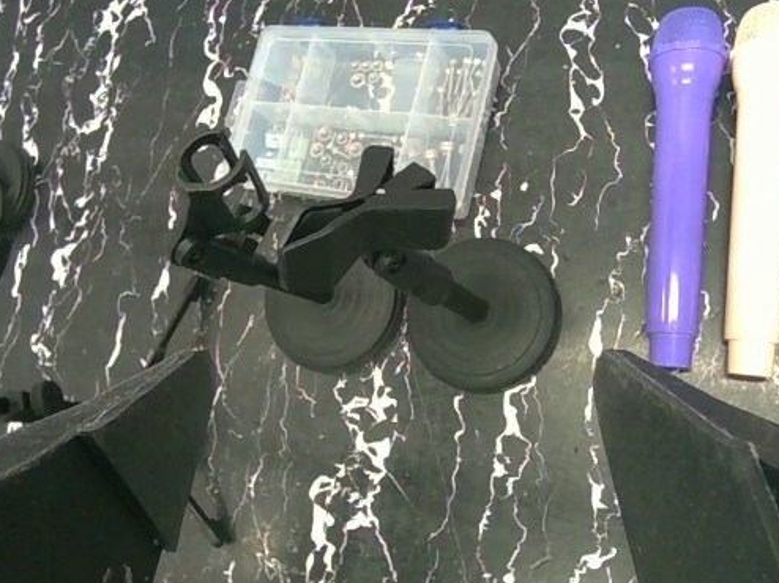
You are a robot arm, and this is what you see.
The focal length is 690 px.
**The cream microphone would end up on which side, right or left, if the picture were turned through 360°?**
right

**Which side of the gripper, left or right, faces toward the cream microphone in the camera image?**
right

